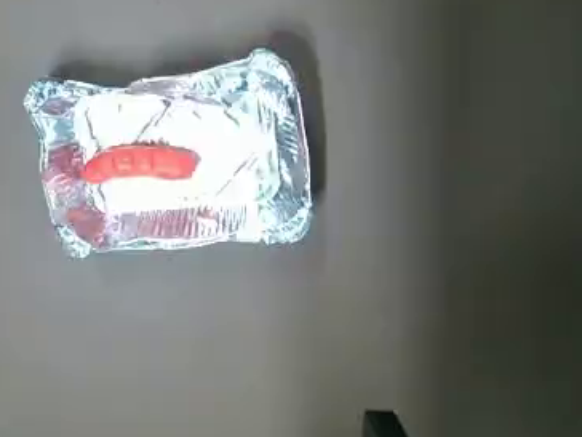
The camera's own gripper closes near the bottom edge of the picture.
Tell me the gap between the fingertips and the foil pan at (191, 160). approx. 40 cm
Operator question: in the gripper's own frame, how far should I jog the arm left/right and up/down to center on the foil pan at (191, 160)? 2 cm left / 5 cm up
